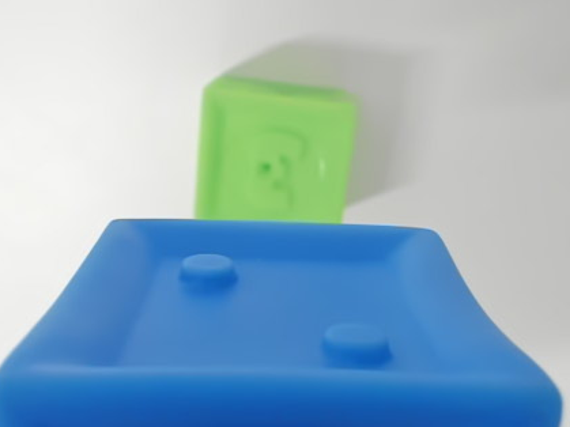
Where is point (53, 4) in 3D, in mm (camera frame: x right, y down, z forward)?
(-93, -84, 282)

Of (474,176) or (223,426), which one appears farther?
(474,176)

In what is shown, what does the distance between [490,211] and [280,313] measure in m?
0.24

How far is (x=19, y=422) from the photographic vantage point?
6.9 cm

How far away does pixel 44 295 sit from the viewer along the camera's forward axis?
1.036 ft

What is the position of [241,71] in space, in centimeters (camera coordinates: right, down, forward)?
(-1.8, -5.9, 28.8)

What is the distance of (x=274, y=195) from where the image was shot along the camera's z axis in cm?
25.2

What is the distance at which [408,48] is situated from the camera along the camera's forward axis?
0.28m

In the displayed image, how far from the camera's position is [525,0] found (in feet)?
0.92

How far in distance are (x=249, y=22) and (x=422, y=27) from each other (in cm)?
7.0

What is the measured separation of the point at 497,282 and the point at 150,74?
17.8 centimetres

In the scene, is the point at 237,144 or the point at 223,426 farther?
the point at 237,144

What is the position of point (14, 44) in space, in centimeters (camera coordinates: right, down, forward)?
(-11.1, -6.9, 28.6)

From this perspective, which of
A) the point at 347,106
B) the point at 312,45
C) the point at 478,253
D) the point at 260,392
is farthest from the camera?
the point at 478,253

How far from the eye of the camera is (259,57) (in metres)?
0.29

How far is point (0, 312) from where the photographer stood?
1.043 ft

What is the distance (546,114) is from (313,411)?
0.25 metres

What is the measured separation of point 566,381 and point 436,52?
6.56 inches

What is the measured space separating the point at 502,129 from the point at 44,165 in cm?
19.7

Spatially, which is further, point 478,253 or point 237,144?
point 478,253

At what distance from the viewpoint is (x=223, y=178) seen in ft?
0.82

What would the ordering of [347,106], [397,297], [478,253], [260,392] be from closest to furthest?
1. [260,392]
2. [397,297]
3. [347,106]
4. [478,253]

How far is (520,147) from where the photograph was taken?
0.30 m
